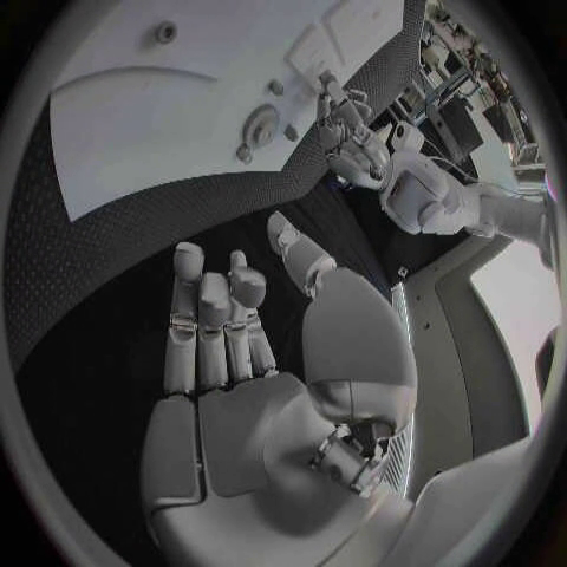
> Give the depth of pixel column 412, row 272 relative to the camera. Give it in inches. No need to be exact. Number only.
90
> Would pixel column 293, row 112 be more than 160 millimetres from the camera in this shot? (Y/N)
Y
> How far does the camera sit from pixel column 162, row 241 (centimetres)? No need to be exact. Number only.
23
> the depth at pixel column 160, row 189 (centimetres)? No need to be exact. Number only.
15
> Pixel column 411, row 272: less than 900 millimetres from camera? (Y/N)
N
